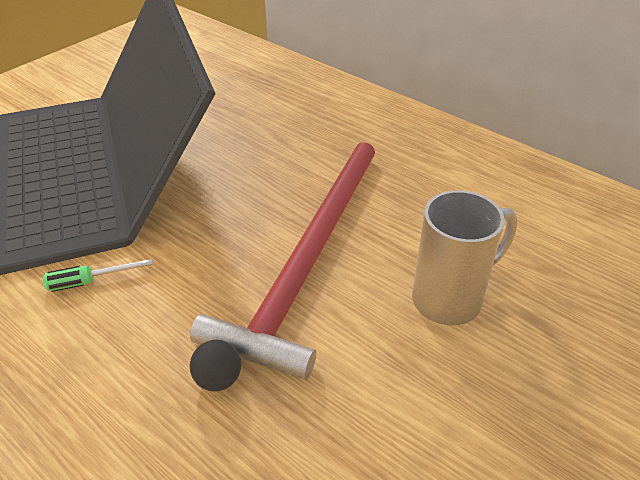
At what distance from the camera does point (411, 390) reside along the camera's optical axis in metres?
0.53

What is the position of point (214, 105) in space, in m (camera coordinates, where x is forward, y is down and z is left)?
(0.864, -0.187, 0.147)

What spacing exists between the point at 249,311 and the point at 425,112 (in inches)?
16.22

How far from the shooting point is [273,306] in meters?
0.56

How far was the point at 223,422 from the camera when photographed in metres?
0.51

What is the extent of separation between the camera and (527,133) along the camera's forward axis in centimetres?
106.1

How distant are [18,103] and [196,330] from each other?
524 millimetres

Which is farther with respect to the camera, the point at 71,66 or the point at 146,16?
the point at 71,66

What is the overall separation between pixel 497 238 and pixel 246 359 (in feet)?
0.78

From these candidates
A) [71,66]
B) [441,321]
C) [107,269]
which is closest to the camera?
[441,321]

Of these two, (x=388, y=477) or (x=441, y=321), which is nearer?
(x=388, y=477)

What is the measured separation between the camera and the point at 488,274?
0.55 metres

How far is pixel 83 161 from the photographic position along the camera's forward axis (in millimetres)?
747

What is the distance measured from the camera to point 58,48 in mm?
2474

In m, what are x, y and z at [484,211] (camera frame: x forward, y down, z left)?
(0.554, -0.025, -0.147)

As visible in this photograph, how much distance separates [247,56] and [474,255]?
594mm

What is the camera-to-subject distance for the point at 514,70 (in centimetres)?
101.4
